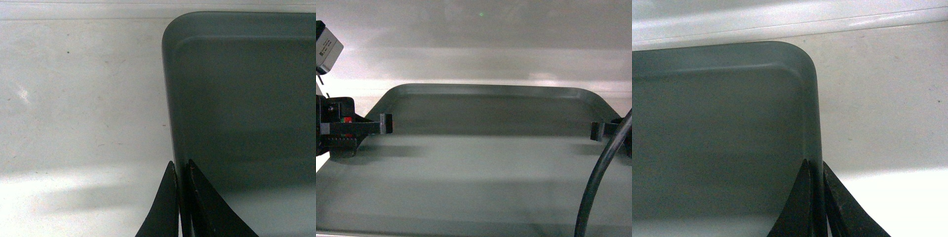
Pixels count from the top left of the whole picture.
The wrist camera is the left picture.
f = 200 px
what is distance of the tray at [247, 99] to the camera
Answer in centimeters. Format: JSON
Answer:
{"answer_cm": 12.8}
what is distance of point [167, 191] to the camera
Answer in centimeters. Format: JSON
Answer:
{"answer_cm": 7.5}
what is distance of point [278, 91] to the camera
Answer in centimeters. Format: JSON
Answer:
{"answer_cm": 13.4}
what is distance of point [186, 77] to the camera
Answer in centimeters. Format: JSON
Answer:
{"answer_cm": 13.4}
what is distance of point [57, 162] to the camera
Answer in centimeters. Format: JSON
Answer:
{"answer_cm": 16.1}
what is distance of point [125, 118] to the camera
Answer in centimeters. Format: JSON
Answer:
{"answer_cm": 18.3}
